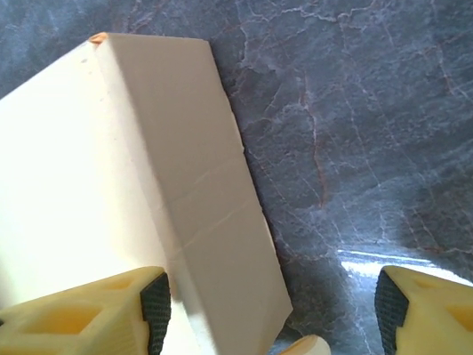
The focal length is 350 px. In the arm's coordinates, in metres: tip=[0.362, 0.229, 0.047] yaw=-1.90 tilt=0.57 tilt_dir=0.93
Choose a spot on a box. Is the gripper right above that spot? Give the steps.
Box: at (71, 189)
Going straight down, the gripper lands at: (316, 235)
Error right in the picture ≈ -0.061 m
Error up in the picture ≈ 0.019 m
Picture right, in the arm's axes = (cos(yaw), sin(yaw)) = (cos(-1.90), sin(-1.90)) = (-0.323, -0.946)
Picture up, in the arm's axes = (-sin(yaw), cos(yaw)) = (0.946, -0.323)
Move = error right * picture right + error up * picture up = -0.061 * (-0.323, -0.946) + 0.019 * (0.946, -0.323) = (0.038, 0.052) m
New position = tip + move = (0.362, 0.229) + (0.038, 0.052) = (0.400, 0.281) m
Length of the move = sqrt(0.038^2 + 0.052^2) = 0.064 m
Lined up (within 0.02 m)? 0.064 >= 0.02, so no
